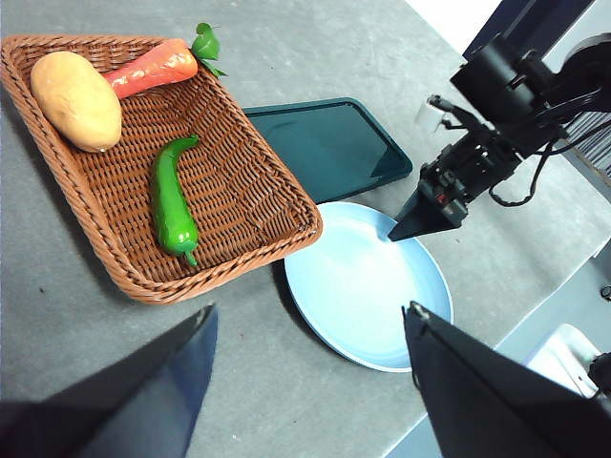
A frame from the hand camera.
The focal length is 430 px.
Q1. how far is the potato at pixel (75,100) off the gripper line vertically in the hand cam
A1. up: 46 millimetres

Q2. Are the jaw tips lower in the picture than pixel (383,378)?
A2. no

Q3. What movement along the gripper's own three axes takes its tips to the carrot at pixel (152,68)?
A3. left: 161 millimetres, up: 71 millimetres and forward: 352 millimetres

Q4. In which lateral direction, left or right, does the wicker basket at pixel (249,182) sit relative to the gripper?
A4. left

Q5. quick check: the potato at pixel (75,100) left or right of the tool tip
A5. left

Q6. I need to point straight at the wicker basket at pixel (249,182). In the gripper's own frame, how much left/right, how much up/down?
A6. left: 64 millimetres and down: 38 millimetres

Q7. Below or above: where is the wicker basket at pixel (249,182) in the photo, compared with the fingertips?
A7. above

